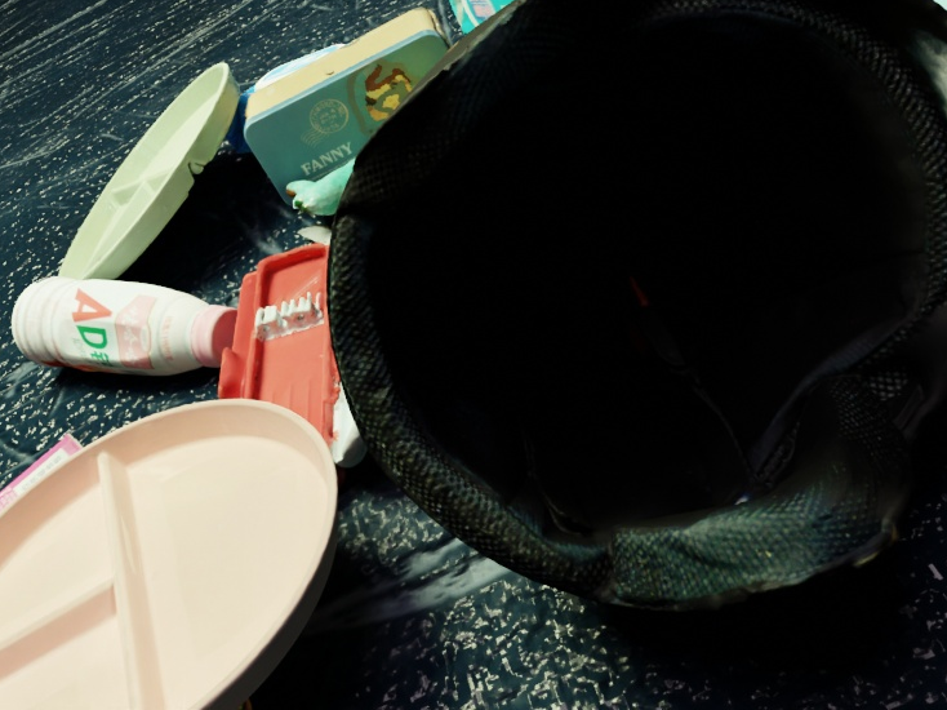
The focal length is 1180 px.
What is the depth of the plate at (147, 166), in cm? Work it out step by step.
Edges: (230, 68), (73, 278)
Actual size: about 21.5 cm
Apparent size = sqrt((230 - 73)^2 + (278 - 68)^2) = 262 px
Distance from the camera = focal length * actual size / apparent size = 1180 * 21.5 / 262 = 96.8 cm
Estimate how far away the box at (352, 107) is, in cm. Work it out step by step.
Edges: (248, 149), (448, 45)
Actual size: about 17.5 cm
Apparent size = sqrt((448 - 248)^2 + (149 - 45)^2) = 225 px
Distance from the camera = focal length * actual size / apparent size = 1180 * 17.5 / 225 = 91.8 cm
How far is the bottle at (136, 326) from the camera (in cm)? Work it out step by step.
Edges: (11, 318), (231, 336)
Actual size: about 15.6 cm
Apparent size = sqrt((231 - 11)^2 + (336 - 318)^2) = 221 px
Distance from the camera = focal length * actual size / apparent size = 1180 * 15.6 / 221 = 83.3 cm
